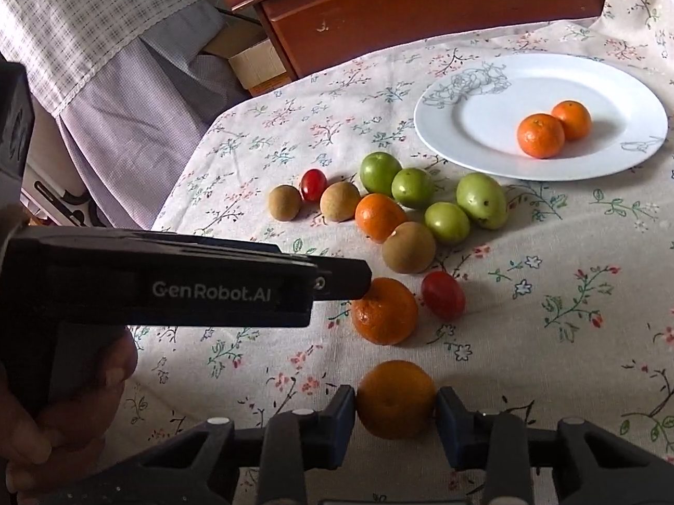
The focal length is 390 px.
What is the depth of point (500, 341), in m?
0.181
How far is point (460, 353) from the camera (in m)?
0.184
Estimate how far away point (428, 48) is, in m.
0.386
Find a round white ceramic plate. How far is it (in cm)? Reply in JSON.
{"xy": [469, 115], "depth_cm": 28.9}
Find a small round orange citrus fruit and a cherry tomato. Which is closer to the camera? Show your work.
Small round orange citrus fruit: pixel (397, 394), depth ~ 13.3 cm
Cherry tomato: pixel (443, 295), depth ~ 18.8 cm
Depths: 13.3 < 18.8
Closer: small round orange citrus fruit
